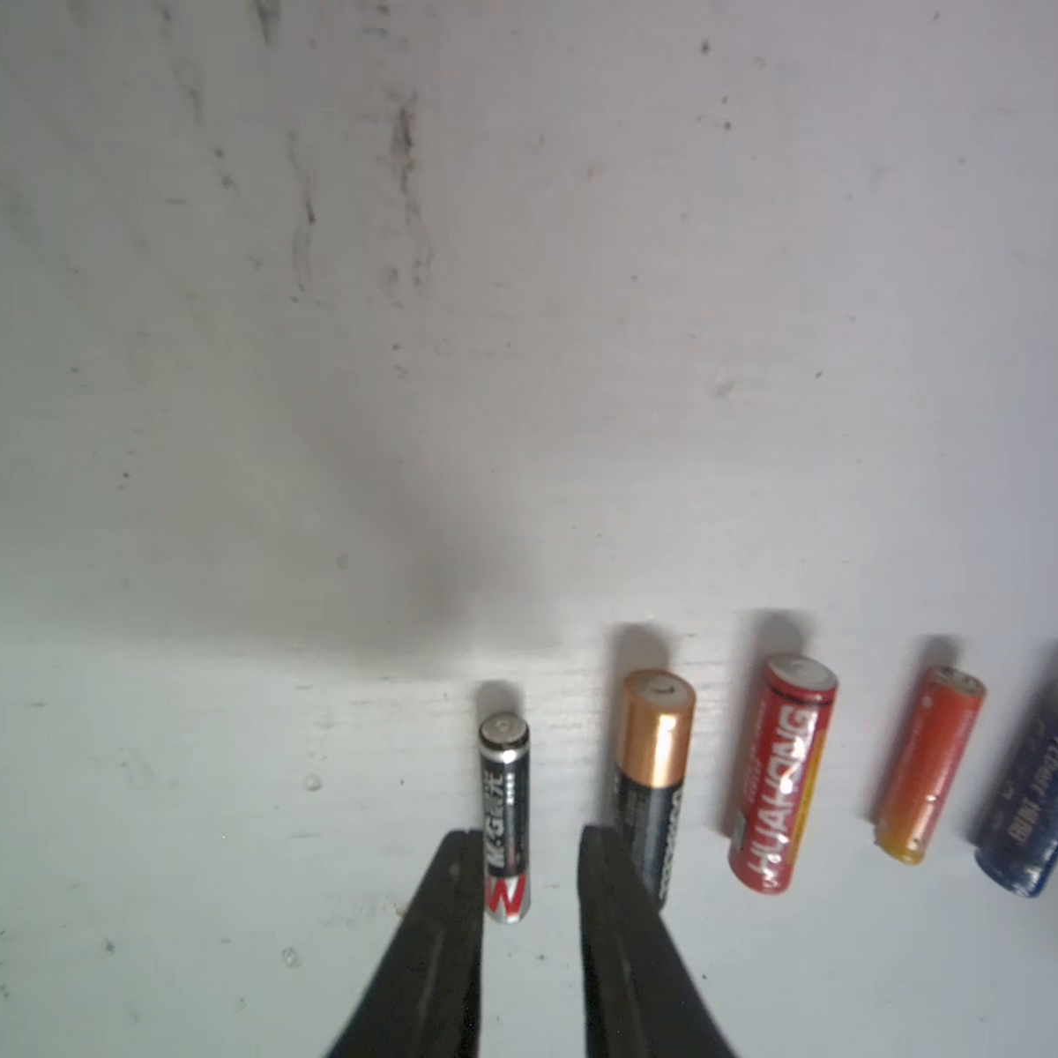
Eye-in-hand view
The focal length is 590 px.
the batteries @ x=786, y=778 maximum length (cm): 5
